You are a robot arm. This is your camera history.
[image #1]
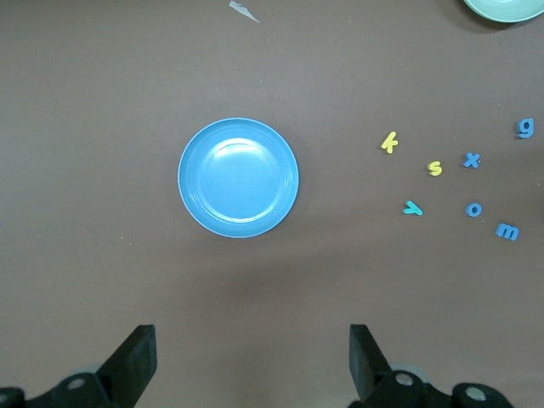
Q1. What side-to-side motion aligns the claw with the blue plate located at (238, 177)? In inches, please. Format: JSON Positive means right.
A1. {"right_in": -2.0}

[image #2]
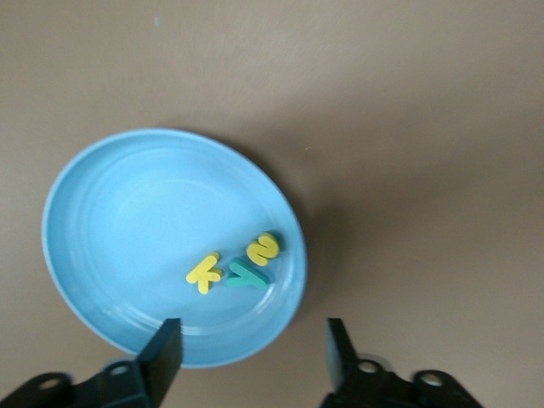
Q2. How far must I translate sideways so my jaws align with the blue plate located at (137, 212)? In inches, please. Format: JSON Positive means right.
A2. {"right_in": -3.7}

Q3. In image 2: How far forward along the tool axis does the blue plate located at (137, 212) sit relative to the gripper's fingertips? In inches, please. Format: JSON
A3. {"estimate_in": 3.5}

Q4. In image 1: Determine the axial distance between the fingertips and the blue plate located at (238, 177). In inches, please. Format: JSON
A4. {"estimate_in": 15.9}

